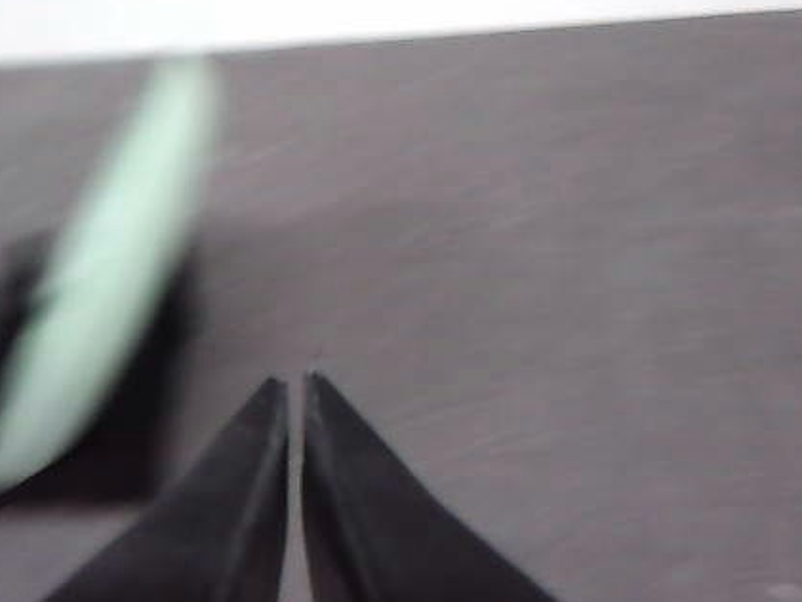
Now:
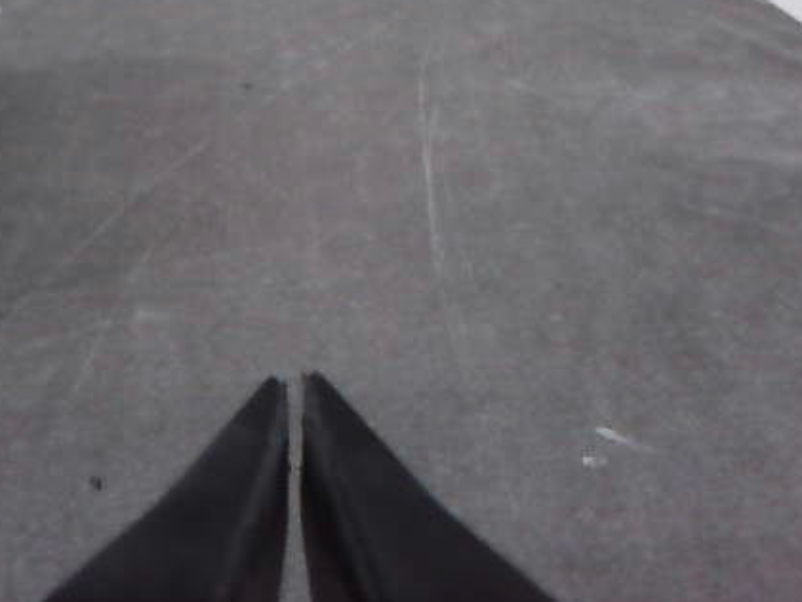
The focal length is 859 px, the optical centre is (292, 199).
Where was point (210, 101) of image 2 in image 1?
[436, 246]
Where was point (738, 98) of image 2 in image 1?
out of view
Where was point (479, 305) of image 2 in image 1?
[674, 460]
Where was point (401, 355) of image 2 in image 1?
[607, 507]
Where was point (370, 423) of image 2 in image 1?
[582, 570]
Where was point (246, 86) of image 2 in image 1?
[466, 229]
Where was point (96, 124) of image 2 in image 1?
[346, 275]
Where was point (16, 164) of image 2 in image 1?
[290, 318]
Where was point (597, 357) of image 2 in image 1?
[778, 514]
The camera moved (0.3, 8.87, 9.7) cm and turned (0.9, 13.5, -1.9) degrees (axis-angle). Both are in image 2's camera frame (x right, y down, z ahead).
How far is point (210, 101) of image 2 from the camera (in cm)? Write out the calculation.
Match in image 1: (436, 246)
Lens distortion: small
With the camera's turn undone = (436, 246) rotated by (-0.9, -13.5, 1.9) degrees = (230, 260)
Shift in y = 260 - 101 = 159 px
Pixels from centre = 260 - 199 = 61 px
Depth = (focal length * move down - pixels from centre * move ahead) / shift = (859 * 8.87 - 61 * 9.7) / 159 = (7619.33 - 591.7) / 159 = 7027.63 / 159 = 44.2 cm
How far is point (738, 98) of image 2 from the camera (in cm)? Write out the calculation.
Match in image 1: out of view, so can't triangulate
Depth ≈ 48.1 cm
